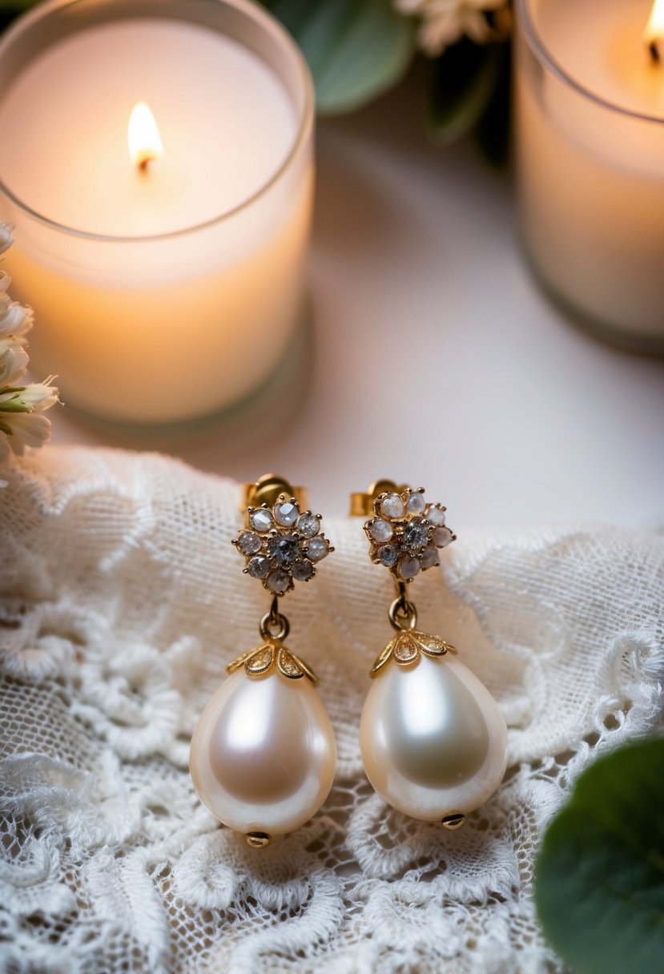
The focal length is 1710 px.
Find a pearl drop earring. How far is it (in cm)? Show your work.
Position in the image: (267, 690)
Opposite edges: (256, 844), (283, 479)
Apparent size = √((283 - 256)² + (844 - 479)²) = 366 px
Real size ≈ 3.1 cm
Depth = focal length · real size / apparent size = 1710 · 3.1 / 366 = 14.5 cm
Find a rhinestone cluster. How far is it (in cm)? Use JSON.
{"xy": [281, 545], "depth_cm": 15.0}
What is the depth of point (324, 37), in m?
0.18
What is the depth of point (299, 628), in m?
0.16
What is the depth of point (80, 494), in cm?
15.4
